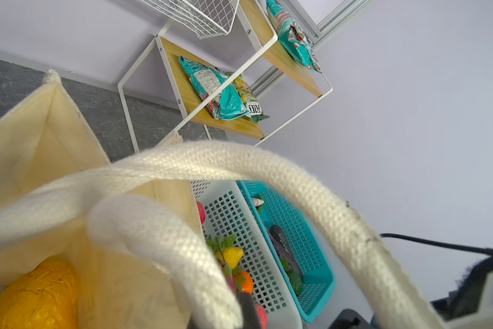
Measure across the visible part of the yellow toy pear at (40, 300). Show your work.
Physical size: about 6.7 cm
Edge pixels: (11, 284), (77, 322)
Size in pixels = sqrt((77 - 11)^2 + (322 - 284)^2) = 76 px
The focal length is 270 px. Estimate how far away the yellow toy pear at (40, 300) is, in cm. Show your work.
Distance = focal length * physical size / size in pixels = 270 * 6.7 / 76 = 23.8 cm
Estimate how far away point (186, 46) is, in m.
0.645
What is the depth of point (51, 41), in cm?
50.6
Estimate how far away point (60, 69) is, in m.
0.549
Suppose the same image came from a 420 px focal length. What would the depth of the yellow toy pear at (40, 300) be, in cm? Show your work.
Distance = focal length * physical size / size in pixels = 420 * 6.7 / 76 = 37.0 cm
